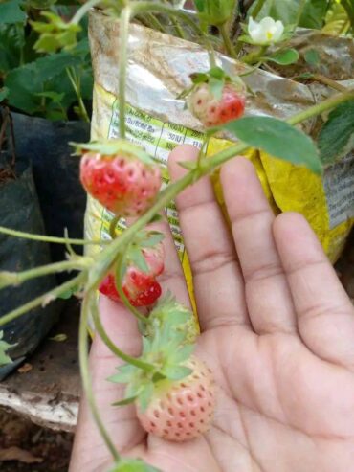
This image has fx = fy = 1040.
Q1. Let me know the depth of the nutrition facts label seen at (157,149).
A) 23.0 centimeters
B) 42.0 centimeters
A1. B

